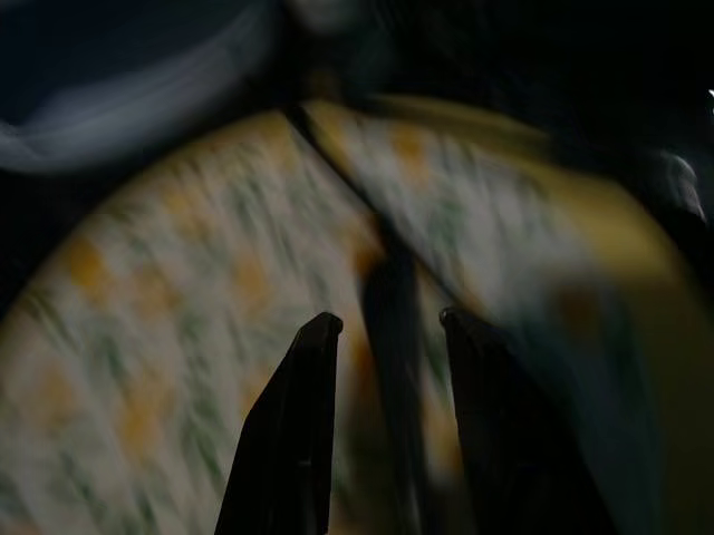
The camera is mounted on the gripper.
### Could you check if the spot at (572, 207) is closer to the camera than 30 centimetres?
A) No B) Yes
B) Yes

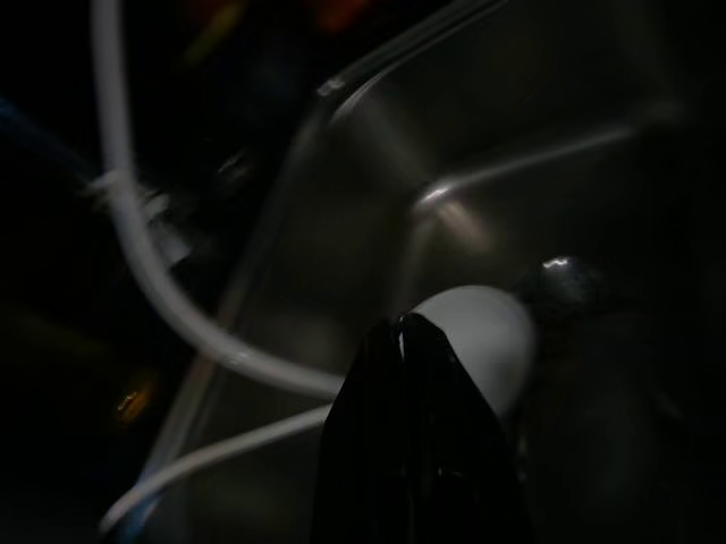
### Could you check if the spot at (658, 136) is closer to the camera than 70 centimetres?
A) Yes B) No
A) Yes

